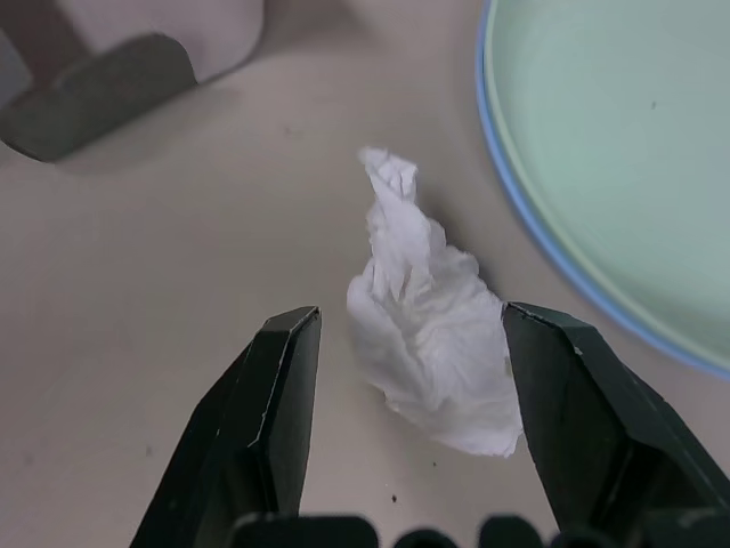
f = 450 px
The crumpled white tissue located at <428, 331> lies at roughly 0.110 meters from the camera.
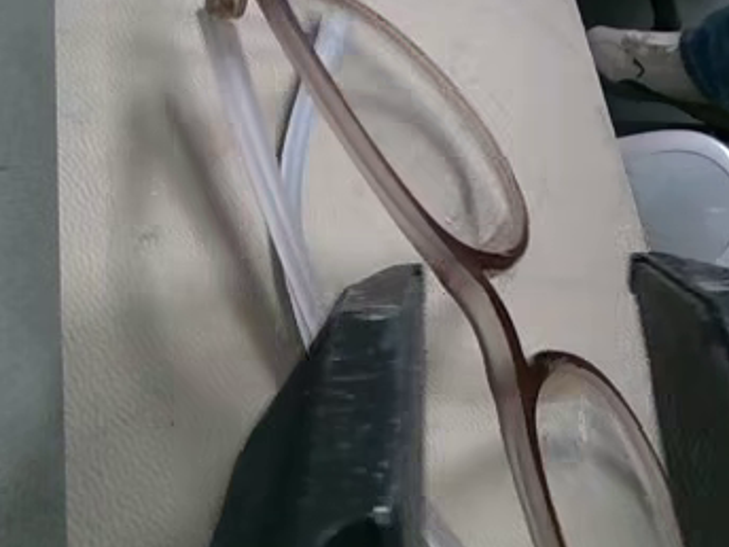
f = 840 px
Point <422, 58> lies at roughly 0.158 meters from the camera.
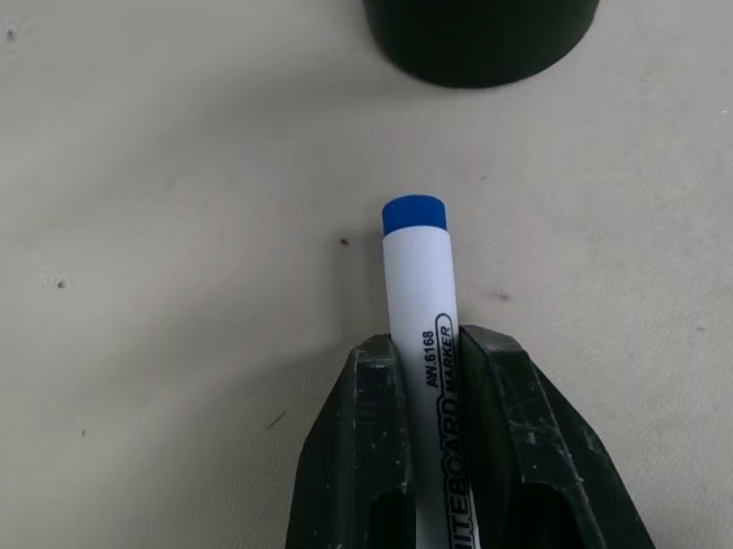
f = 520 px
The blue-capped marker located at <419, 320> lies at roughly 0.094 meters from the camera.
